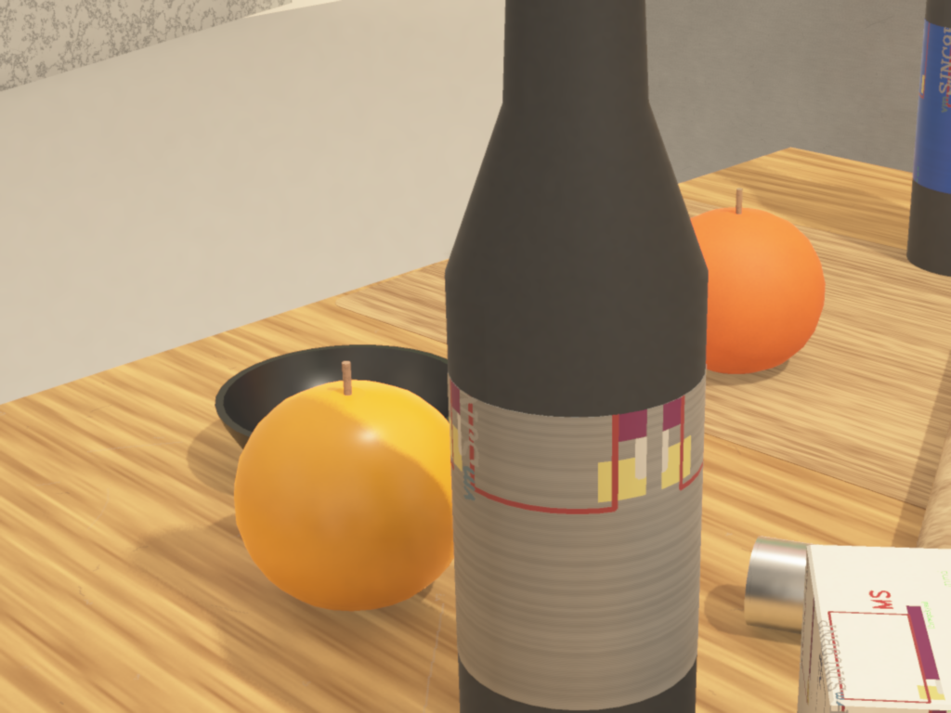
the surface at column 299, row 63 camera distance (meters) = 5.04
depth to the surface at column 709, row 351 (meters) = 0.64
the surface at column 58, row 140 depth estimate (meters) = 4.24
